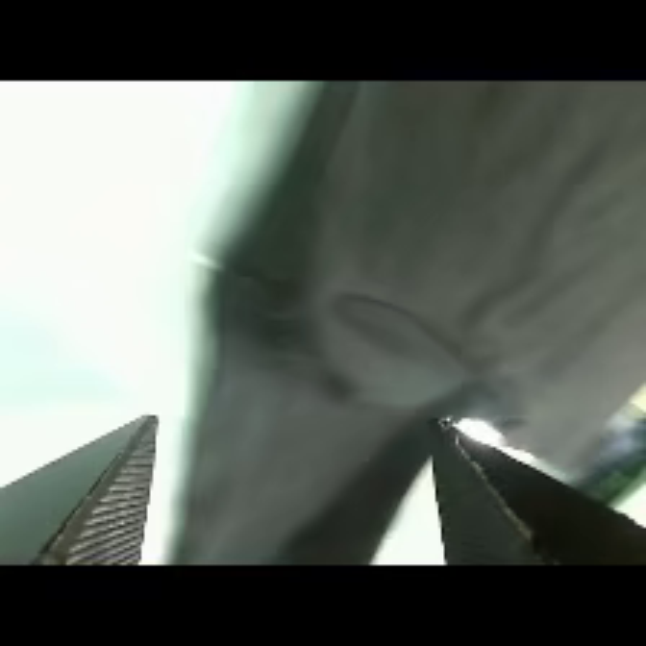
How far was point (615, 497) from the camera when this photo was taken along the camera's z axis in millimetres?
754
